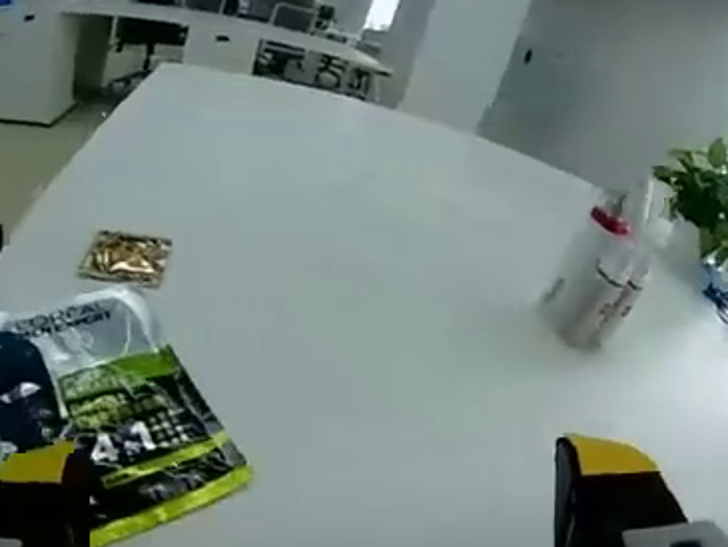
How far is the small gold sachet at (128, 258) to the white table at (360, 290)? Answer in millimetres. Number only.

187

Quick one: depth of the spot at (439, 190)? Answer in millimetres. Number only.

633

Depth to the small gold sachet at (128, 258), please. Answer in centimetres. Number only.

28

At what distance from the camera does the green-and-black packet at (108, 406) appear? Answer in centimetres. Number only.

18

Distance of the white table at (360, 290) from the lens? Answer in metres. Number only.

0.35

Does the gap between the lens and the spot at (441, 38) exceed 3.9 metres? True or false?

False.

